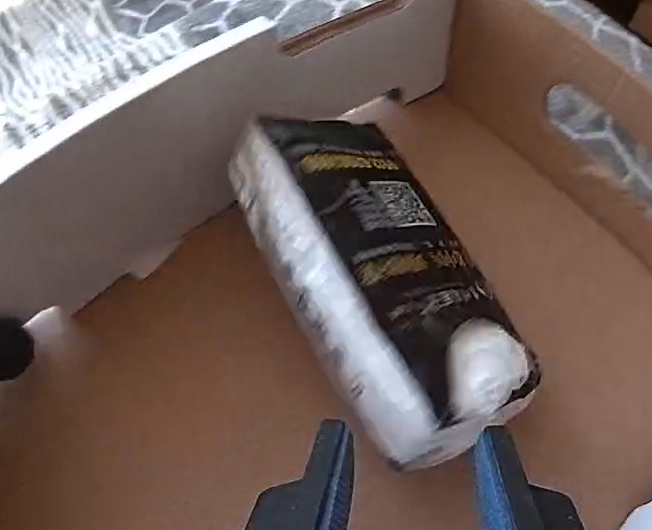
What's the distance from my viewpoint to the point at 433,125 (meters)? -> 0.221 meters
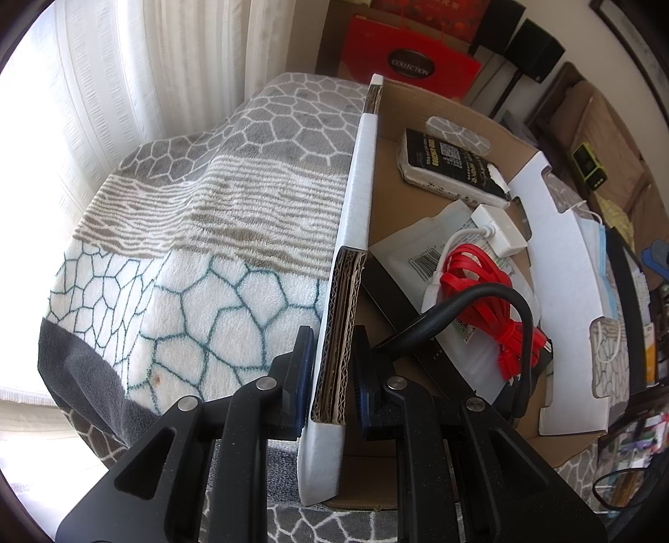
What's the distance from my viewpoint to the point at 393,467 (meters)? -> 0.100 meters
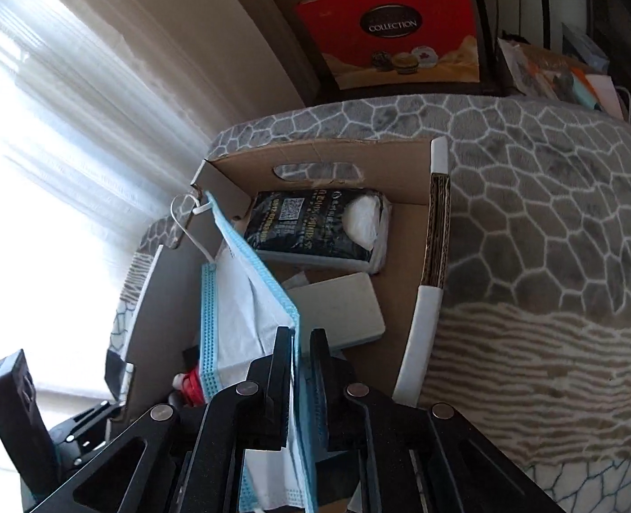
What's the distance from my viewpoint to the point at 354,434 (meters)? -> 0.066 meters
